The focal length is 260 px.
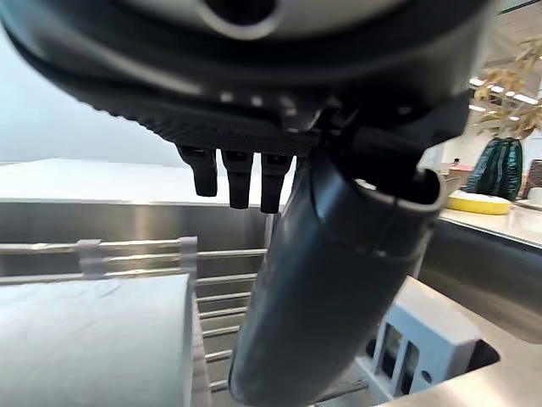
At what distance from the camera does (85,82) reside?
0.048 metres

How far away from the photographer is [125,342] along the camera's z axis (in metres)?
0.083

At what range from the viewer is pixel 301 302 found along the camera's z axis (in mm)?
66

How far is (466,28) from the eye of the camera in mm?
41

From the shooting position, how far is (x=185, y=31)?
0.136ft

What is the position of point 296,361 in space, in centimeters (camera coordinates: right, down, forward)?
(0.4, 4.3, 7.5)

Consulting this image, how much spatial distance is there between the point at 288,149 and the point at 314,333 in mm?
54

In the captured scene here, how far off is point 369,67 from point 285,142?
0.034m

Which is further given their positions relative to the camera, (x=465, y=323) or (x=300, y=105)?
(x=465, y=323)

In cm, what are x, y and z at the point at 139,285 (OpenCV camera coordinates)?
(-5.8, 2.9, 10.3)

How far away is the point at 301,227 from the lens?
6.1 centimetres

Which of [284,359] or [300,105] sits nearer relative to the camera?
[300,105]

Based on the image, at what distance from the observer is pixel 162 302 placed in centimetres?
9.8

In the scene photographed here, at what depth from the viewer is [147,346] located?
0.277 feet

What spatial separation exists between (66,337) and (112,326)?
0.012 m

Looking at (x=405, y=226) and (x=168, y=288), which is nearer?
(x=405, y=226)

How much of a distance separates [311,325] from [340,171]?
41 millimetres
